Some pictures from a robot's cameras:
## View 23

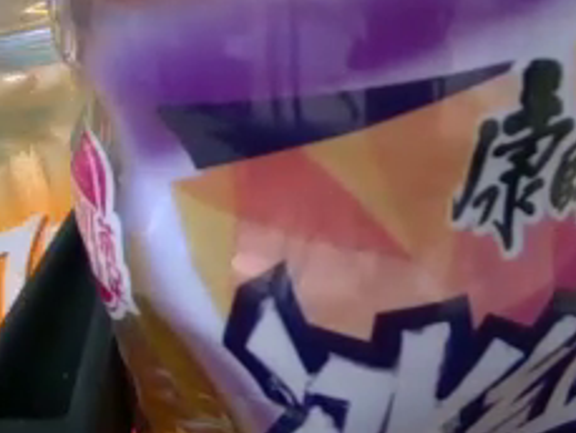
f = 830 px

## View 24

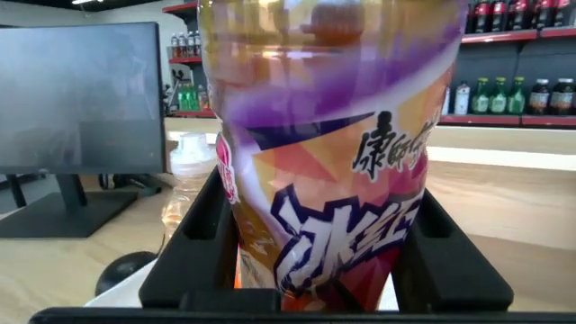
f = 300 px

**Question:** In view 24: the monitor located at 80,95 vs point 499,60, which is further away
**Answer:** Point 499,60

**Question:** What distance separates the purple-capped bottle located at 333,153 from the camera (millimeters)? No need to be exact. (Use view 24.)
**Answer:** 61mm

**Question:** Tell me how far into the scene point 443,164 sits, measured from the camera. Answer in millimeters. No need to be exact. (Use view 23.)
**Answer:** 61mm

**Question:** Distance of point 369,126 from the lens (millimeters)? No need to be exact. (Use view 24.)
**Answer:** 60mm

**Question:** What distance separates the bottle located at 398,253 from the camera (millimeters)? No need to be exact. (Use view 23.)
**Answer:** 63mm

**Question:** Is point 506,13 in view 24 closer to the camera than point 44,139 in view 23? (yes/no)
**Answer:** No

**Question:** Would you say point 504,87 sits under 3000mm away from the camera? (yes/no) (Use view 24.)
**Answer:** Yes

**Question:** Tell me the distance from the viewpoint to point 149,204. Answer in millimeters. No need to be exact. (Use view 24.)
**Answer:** 638mm

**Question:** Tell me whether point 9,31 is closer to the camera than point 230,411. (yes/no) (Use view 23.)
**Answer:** No

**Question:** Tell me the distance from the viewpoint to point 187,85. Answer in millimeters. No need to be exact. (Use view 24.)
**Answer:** 2143mm

